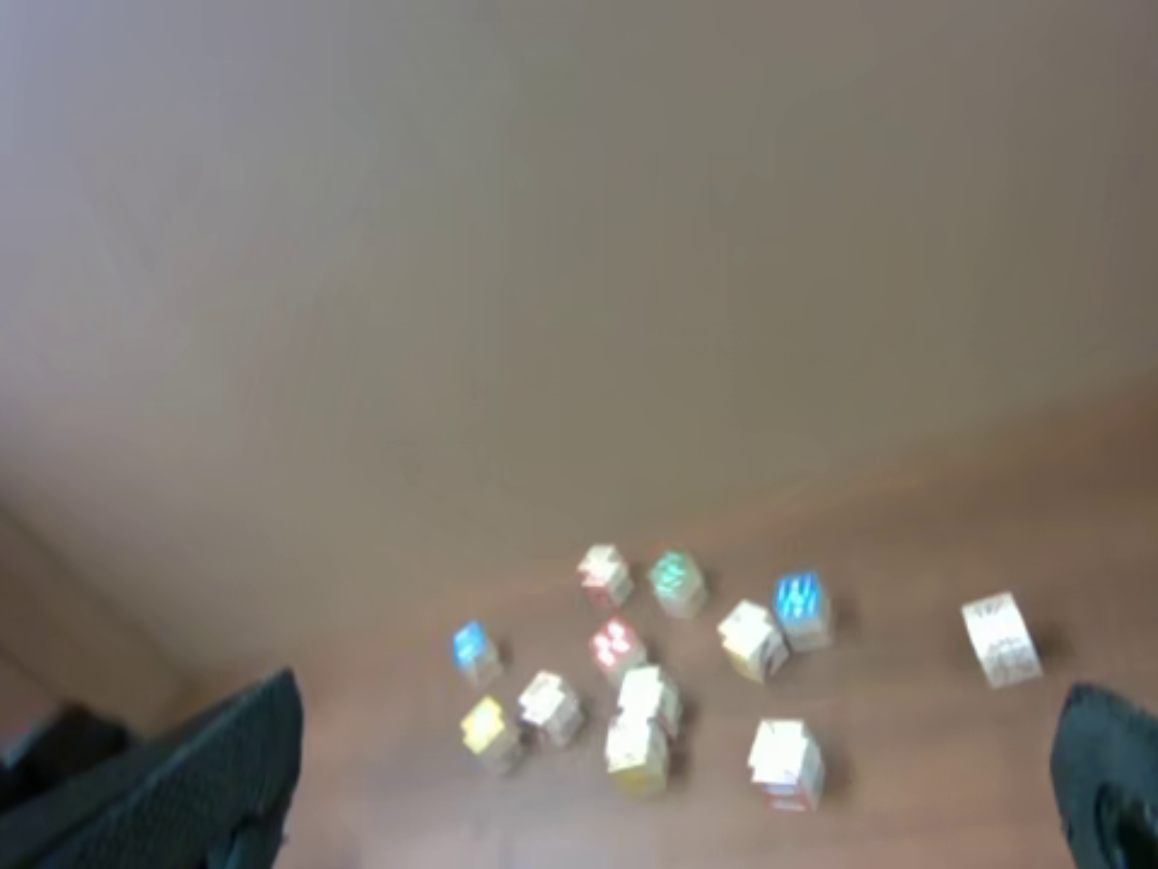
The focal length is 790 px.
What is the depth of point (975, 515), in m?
0.571
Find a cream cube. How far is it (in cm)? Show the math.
Position in the image: (751, 638)
Edge pixels: (729, 618), (778, 667)
Span in pixels = sqrt((778 - 729)^2 + (667 - 618)^2) = 69 px
Physical span ≈ 4.8 cm
Distance from the camera = focal length * physical span / span in pixels = 790 * 4.8 / 69 = 55.0 cm
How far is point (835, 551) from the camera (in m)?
0.613
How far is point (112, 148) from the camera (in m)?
0.636
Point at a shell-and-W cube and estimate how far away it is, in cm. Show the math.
Position in the image: (676, 578)
Edge pixels: (664, 554), (694, 614)
Span in pixels = sqrt((694 - 664)^2 + (614 - 554)^2) = 67 px
Physical span ≈ 5.5 cm
Distance from the camera = focal length * physical span / span in pixels = 790 * 5.5 / 67 = 64.9 cm
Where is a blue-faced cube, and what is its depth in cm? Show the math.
Position in the image: (799, 604)
Edge pixels: (794, 576), (812, 649)
Span in pixels = sqrt((812 - 794)^2 + (649 - 576)^2) = 75 px
Physical span ≈ 5.1 cm
Distance from the camera = focal length * physical span / span in pixels = 790 * 5.1 / 75 = 53.7 cm
